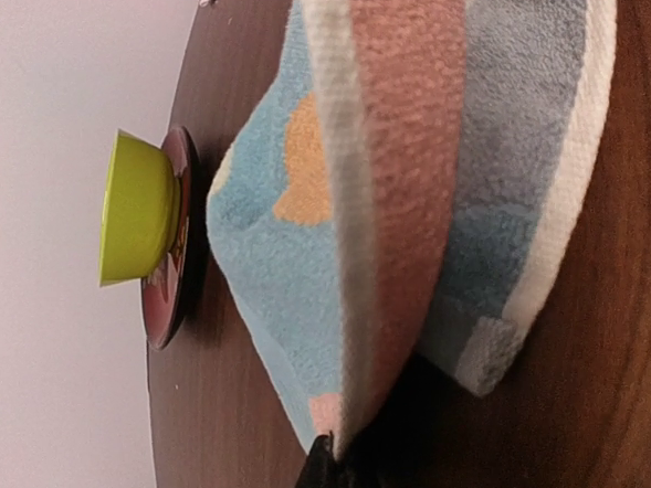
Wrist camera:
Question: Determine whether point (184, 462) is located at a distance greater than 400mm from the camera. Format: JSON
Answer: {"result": false}

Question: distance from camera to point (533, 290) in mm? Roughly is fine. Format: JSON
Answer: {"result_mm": 59}

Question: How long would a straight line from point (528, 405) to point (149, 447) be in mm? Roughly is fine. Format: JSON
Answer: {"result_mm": 451}

